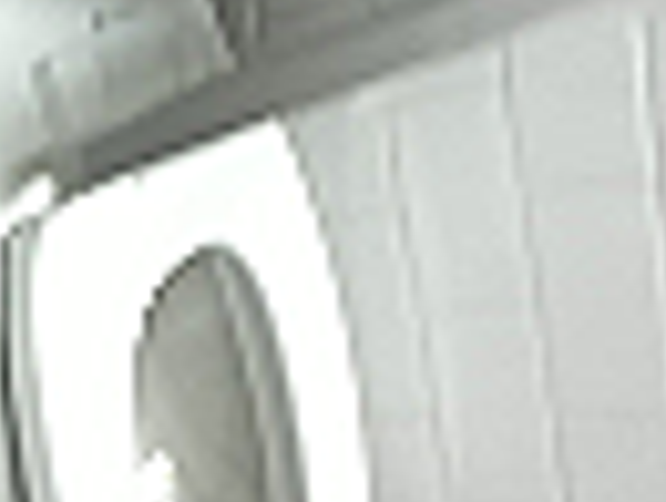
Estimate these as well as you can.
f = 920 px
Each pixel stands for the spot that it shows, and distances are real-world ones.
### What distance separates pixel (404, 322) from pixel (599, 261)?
13.5 cm

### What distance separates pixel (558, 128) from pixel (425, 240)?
11.4 cm

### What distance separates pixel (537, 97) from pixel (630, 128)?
5.8 cm

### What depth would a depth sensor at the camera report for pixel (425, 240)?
68.6 cm

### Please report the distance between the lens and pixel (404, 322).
70.1 cm

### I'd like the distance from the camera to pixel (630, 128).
63.4 cm

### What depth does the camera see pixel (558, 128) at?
64.7 cm

